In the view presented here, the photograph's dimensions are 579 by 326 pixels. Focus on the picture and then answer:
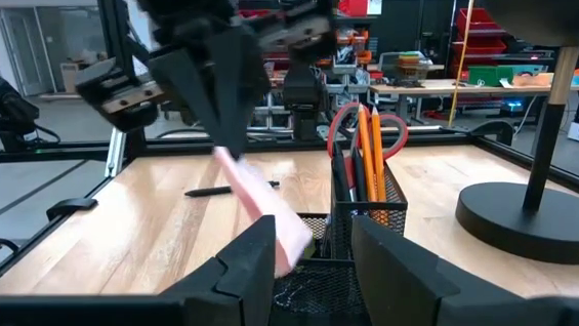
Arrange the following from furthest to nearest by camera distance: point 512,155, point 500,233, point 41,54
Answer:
point 41,54 > point 512,155 > point 500,233

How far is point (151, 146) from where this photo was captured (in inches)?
26.98

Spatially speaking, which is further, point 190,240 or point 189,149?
point 189,149

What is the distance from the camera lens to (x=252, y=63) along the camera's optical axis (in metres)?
0.219

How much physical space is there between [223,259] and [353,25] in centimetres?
228.3

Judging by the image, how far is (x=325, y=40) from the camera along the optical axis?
0.246m

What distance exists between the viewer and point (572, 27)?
0.309m

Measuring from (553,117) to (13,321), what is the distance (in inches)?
17.71

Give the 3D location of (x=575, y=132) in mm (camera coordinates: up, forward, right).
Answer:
(307, 3434, 2914)

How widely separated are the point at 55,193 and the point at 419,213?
2798 millimetres

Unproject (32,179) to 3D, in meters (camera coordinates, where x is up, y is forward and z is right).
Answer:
(-0.141, 2.683, -2.151)

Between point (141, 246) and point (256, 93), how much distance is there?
243 millimetres

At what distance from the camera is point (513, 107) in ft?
13.005

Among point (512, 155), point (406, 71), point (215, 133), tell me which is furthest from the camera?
point (406, 71)

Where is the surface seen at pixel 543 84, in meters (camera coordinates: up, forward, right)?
(0.527, 2.269, 1.709)

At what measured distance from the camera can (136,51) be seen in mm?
614

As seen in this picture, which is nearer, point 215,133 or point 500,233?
point 215,133

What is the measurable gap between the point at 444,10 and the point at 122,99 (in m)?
5.164

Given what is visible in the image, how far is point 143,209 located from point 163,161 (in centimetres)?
21.3

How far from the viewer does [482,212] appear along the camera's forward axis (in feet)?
1.247

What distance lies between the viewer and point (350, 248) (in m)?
0.261

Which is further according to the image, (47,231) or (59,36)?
(59,36)

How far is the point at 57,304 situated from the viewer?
34 mm
